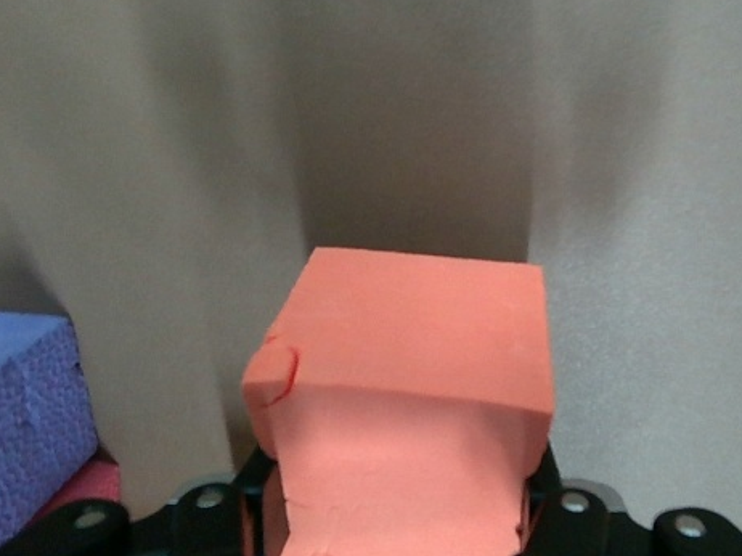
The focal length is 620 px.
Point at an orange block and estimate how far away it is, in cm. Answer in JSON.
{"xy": [399, 384], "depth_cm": 11.9}
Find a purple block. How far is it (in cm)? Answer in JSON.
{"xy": [13, 433], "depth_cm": 19.9}
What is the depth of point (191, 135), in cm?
18.9
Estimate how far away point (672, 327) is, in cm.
19.2
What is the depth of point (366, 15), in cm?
17.0
